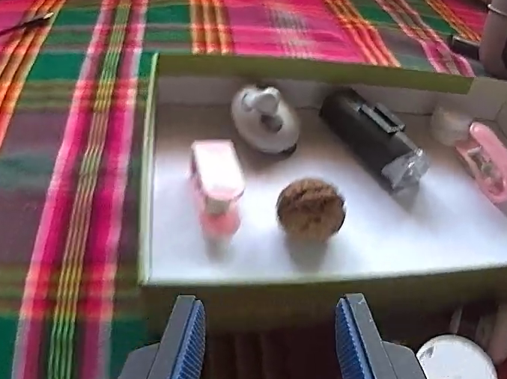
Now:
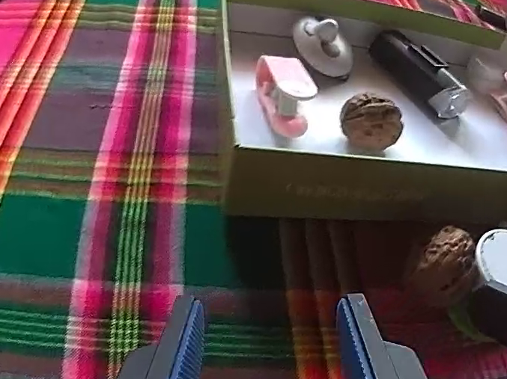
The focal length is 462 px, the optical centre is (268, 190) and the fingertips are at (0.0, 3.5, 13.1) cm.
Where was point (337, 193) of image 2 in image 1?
[262, 309]
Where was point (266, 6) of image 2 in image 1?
[206, 76]
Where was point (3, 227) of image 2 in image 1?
out of view
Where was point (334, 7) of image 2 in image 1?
[280, 69]
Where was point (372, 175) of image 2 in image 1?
[295, 292]
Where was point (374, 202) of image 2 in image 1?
[304, 314]
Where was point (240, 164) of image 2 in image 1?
[150, 294]
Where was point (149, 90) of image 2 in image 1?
[81, 185]
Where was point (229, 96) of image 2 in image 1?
[149, 205]
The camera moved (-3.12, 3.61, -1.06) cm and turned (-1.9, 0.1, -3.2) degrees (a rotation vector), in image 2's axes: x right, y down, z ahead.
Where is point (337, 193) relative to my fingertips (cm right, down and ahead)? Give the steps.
Same point in image 1: (262, 309)
Lens distortion: small
Without the rotation = (262, 309) rotated by (1.9, -0.1, 3.2) degrees = (255, 292)
Shift in y = 292 - 193 = 99 px
Pixels from centre = 292 - 190 = 102 px
Depth = (focal length · move down - pixels from centre · move ahead) / shift = (462 · 3.61 - 102 · (-1.06)) / 99 = (1667.82 - (-108.12)) / 99 = 1775.94 / 99 = 17.9 cm
Right of the camera = (x - centre x) · depth / focal length = (337 - 268) · 17.9 / 462 = 2.7 cm
Down from the camera = (y - centre y) · depth / focal length = (193 - 190) · 17.9 / 462 = 0.1 cm
Offset = (right, down, depth) - fingertips = (2.7, 0.1, 17.9) - (0.0, 3.5, 13.1) = (2.7, -3.4, 4.8) cm
Between the fingers? no
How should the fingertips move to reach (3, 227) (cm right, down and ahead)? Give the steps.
Same point in image 1: out of view, so can't triangulate
Depth by eye ≈ 15.6 cm
Right of the camera ≈ -10.1 cm
Down from the camera ≈ 1.4 cm
Offset = (right, down, depth) - fingertips = (-10.1, 1.4, 15.6) - (0.0, 3.5, 13.1) = (-10.1, -2.1, 2.5) cm
Between the fingers? no
